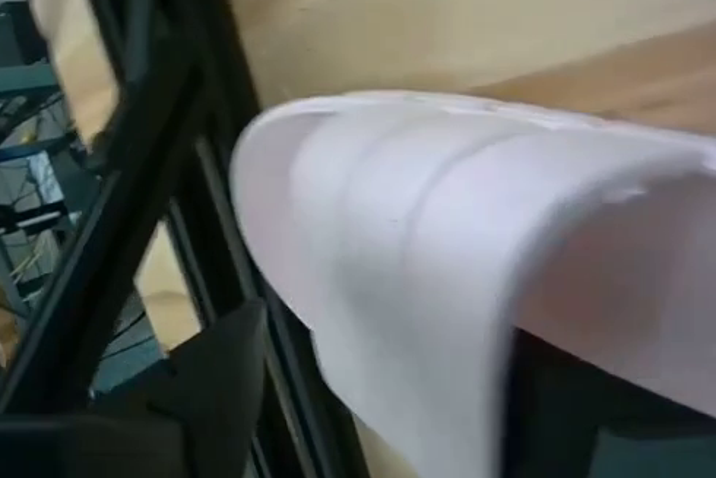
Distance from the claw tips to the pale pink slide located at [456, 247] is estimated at 3.8 cm.
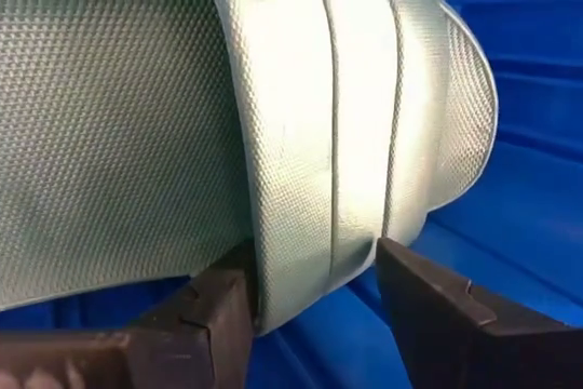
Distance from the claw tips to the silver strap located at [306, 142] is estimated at 3.8 cm.
